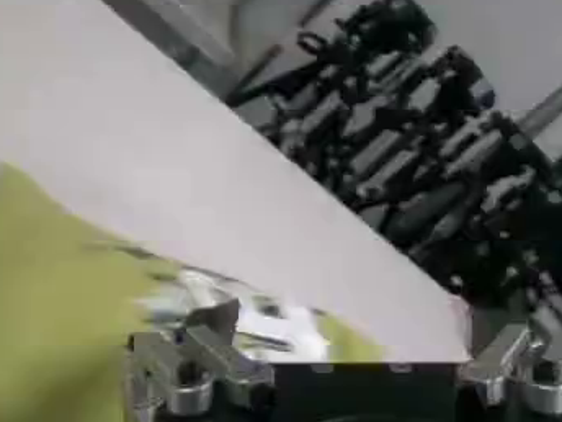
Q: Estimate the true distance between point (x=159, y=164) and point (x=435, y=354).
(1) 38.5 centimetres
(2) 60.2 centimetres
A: (1) 38.5 centimetres
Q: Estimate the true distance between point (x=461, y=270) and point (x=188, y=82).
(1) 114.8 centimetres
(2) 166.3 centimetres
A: (1) 114.8 centimetres
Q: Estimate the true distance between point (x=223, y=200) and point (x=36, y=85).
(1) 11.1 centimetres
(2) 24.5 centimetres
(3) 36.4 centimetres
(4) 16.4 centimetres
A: (4) 16.4 centimetres
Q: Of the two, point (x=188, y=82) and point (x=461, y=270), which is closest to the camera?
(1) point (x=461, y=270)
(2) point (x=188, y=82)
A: (2) point (x=188, y=82)
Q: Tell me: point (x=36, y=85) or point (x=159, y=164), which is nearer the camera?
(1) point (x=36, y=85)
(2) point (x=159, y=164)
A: (1) point (x=36, y=85)
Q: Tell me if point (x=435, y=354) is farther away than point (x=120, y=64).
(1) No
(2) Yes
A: (2) Yes
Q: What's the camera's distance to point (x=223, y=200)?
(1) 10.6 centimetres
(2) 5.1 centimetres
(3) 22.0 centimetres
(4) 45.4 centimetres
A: (4) 45.4 centimetres
